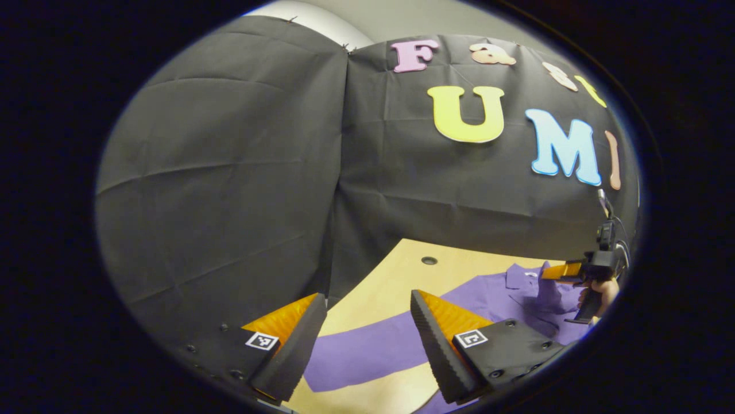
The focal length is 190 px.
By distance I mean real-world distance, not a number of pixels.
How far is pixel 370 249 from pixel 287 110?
37.52 inches

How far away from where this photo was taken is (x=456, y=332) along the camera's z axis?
0.236 ft

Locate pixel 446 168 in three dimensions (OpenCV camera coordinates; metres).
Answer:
(0.346, -0.213, 0.735)

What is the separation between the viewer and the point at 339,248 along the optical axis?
1.135 metres

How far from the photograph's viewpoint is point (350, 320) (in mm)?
336

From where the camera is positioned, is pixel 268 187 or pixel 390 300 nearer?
pixel 390 300

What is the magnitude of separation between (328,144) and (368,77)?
0.576 meters

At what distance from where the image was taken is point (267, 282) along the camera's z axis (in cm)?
68.9

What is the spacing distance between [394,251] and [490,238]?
1.383 feet

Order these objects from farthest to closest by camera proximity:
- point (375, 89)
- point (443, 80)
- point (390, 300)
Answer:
point (375, 89), point (443, 80), point (390, 300)

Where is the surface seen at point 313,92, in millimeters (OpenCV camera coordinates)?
(-301, -758, 794)

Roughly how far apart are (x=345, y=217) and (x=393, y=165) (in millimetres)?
441

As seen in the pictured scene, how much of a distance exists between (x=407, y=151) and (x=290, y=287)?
967 millimetres

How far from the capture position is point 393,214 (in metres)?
0.910

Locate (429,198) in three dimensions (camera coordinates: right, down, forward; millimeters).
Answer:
(281, -66, 795)

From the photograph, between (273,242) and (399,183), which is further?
(399,183)

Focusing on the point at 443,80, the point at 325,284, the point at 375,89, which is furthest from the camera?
the point at 325,284

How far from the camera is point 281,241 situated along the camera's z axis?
0.767 meters

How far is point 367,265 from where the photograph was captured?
1100 mm

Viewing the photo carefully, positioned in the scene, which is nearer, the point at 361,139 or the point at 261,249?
the point at 261,249

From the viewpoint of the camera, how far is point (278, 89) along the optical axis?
612 mm

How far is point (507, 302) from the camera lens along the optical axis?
1.005 ft

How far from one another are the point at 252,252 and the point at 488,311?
0.834 meters
